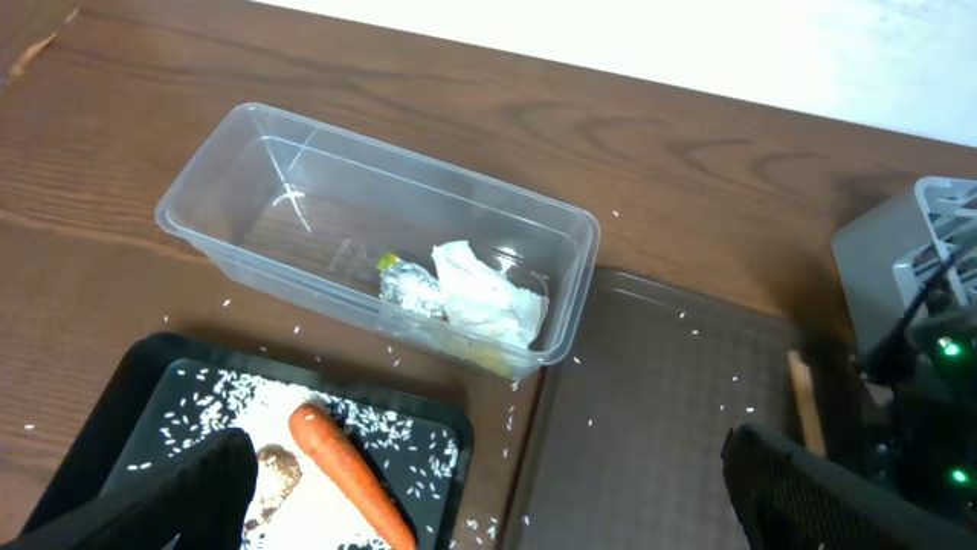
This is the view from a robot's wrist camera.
The side-to-side move that centers the gripper on the black tray seen at (x=119, y=437) is 0.282 m to the left.
